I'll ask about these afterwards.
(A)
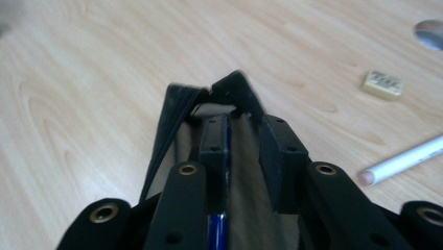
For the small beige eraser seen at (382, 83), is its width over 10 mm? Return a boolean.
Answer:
True
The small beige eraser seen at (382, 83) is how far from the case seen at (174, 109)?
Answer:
Estimated: 206 mm.
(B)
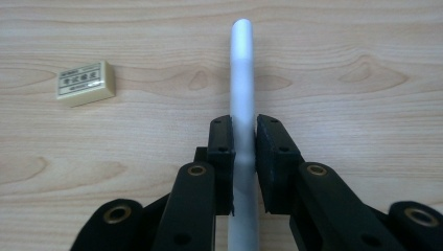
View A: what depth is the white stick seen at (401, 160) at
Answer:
Around 192 mm.
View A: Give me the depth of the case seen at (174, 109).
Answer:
Maybe 161 mm.
